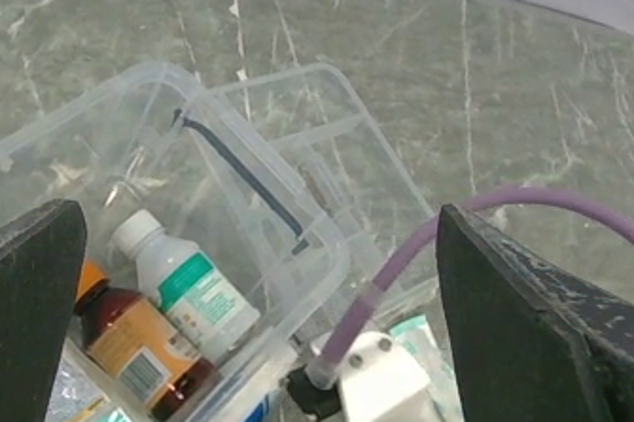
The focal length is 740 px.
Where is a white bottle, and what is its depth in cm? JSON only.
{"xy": [182, 281], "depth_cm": 44.2}
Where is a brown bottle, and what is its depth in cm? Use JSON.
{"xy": [131, 341], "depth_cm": 40.9}
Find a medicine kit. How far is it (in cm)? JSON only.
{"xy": [275, 175], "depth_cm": 41.6}
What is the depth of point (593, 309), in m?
0.100
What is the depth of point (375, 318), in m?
0.521
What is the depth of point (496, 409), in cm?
11.4
